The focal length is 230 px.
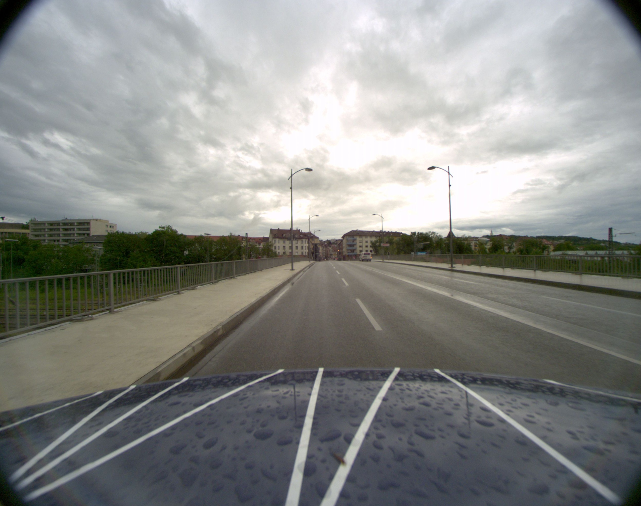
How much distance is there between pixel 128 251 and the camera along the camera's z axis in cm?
7883

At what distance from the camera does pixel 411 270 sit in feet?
63.4

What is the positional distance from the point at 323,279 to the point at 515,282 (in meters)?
10.3

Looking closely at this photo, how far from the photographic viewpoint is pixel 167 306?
653 cm

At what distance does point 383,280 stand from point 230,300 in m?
8.42

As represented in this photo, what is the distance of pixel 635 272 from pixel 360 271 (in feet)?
44.2

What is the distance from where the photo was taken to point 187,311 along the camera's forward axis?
5.98 m

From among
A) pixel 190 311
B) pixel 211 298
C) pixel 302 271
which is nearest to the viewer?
pixel 190 311

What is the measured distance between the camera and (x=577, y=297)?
7.77 meters

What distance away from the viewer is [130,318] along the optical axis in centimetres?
538

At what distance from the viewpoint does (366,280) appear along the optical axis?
13021 mm

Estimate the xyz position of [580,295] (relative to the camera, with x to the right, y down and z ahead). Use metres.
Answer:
(9.42, 1.47, 8.19)

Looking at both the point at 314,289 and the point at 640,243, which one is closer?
the point at 314,289

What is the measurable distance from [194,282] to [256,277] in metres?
5.35

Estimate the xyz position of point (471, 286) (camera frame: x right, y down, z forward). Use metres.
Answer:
(6.76, 1.40, 10.17)

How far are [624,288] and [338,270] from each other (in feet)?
51.0

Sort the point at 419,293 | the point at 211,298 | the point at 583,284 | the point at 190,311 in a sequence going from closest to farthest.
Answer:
1. the point at 190,311
2. the point at 211,298
3. the point at 419,293
4. the point at 583,284

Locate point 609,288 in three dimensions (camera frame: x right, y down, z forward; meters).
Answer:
(10.82, 1.22, 8.45)

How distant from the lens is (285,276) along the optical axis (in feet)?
48.1

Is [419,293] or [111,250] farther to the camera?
[111,250]

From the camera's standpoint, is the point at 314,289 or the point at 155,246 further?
the point at 155,246

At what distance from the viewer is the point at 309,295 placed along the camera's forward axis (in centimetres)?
902

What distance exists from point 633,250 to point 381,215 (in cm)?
10699
